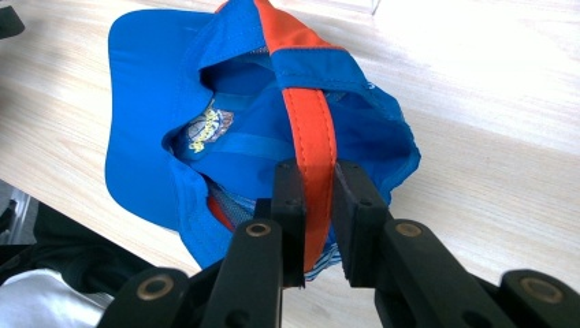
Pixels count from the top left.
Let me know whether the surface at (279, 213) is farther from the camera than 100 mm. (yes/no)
No.

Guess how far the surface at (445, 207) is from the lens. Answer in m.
Its depth is about 0.192 m.

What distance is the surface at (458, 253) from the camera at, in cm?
Looks like 18.9 cm.

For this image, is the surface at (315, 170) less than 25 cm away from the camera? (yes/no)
Yes.

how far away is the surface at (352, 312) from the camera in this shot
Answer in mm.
Approximately 209 mm.

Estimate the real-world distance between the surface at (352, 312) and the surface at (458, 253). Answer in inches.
About 3.2 in, straight-line.

